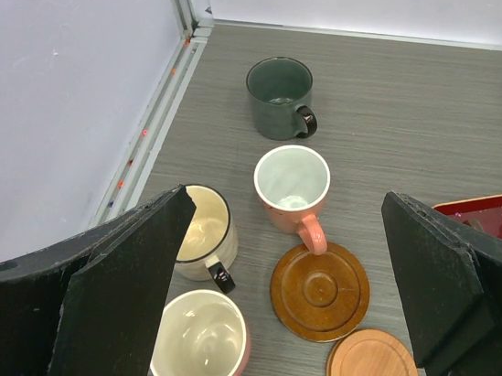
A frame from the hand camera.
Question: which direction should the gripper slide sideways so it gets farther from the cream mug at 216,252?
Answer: right

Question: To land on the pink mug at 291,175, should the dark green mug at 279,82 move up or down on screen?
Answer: down

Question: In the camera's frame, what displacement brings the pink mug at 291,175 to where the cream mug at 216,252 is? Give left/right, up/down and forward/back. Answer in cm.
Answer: left: 7.5 / down: 7.4 / back: 7.5

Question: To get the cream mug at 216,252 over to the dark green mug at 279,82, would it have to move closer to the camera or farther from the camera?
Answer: farther

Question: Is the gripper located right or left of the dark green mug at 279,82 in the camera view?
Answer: right

